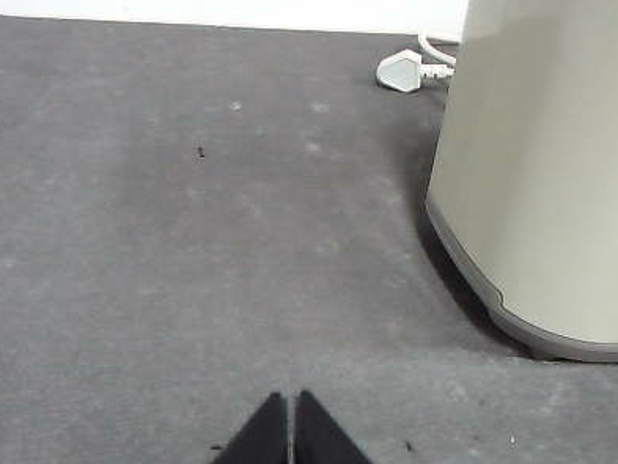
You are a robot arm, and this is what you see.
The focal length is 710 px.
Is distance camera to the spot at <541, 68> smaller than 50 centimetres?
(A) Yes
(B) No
(A)
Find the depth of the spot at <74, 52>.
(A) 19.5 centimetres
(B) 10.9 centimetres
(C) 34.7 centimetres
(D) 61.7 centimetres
(D)
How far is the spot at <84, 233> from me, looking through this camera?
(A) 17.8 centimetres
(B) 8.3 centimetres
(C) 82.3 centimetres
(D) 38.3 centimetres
(D)
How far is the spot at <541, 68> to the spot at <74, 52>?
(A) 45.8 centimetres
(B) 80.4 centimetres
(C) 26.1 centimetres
(A)
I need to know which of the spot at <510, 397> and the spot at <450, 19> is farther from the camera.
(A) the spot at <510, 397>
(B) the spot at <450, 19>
(B)
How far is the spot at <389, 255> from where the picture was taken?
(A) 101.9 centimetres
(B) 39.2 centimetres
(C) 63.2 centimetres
(B)
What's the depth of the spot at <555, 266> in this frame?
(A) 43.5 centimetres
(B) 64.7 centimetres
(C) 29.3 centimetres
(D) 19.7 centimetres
(C)
